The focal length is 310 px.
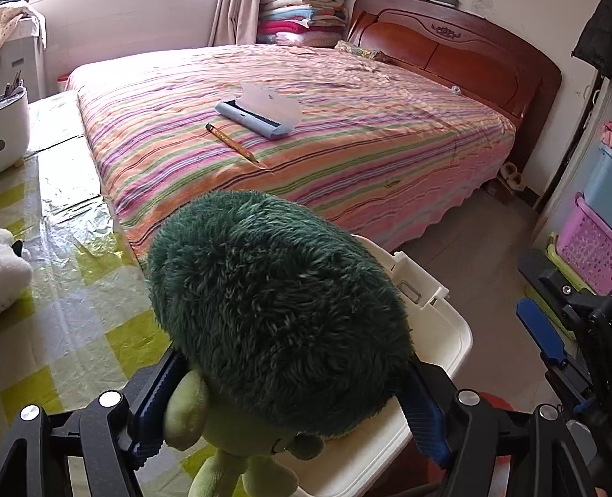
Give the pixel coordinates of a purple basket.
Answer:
(598, 248)

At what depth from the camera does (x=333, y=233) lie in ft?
0.320

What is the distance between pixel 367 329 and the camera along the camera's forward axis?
0.082 metres

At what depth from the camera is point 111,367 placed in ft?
0.566

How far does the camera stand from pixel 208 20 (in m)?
2.154

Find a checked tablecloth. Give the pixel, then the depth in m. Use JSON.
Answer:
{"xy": [88, 313], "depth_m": 0.198}

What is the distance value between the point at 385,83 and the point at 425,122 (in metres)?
0.510

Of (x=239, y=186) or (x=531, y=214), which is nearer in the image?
(x=239, y=186)

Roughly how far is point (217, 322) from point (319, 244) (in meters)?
0.037

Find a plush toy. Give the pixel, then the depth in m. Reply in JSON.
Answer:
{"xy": [277, 313], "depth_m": 0.078}

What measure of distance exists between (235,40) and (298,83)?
2.153m

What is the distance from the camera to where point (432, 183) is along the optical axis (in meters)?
0.821

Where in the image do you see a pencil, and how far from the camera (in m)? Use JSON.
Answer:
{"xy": [230, 141], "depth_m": 0.424}

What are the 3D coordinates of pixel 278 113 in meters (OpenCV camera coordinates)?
(-0.044, -0.228, 0.476)

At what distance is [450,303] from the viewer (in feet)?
3.093

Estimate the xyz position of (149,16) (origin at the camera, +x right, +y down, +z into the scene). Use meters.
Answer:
(-1.284, -2.009, 1.778)

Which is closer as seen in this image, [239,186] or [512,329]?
[239,186]

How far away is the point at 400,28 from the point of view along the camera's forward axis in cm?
179.4

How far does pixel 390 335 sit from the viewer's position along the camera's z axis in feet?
0.282

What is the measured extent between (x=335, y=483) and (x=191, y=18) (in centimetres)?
311.5

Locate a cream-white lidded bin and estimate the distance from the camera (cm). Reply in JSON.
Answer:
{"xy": [440, 332], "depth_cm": 27.5}

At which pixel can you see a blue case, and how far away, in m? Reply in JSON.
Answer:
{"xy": [255, 121], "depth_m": 0.458}

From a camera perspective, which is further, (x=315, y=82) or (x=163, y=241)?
(x=315, y=82)
